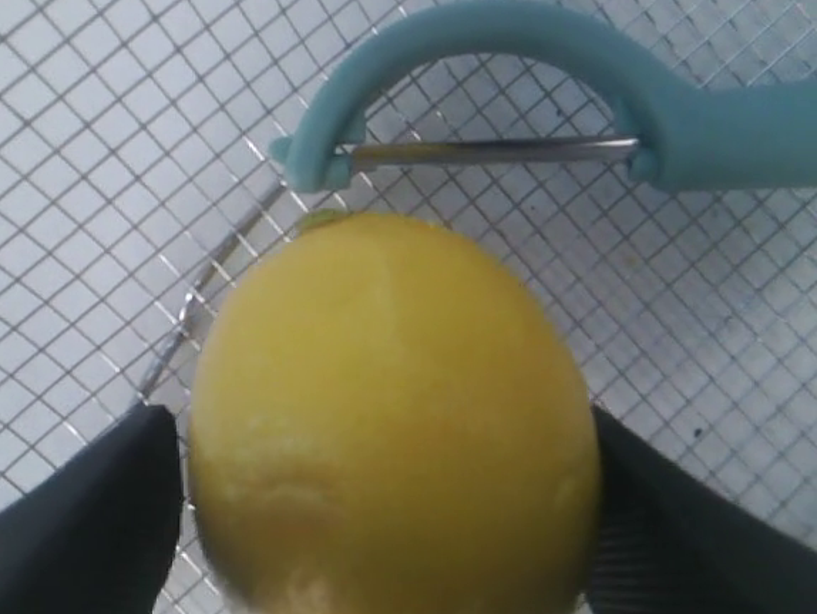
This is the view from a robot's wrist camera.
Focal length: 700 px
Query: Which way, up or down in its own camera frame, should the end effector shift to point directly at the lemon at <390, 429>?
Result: Up.
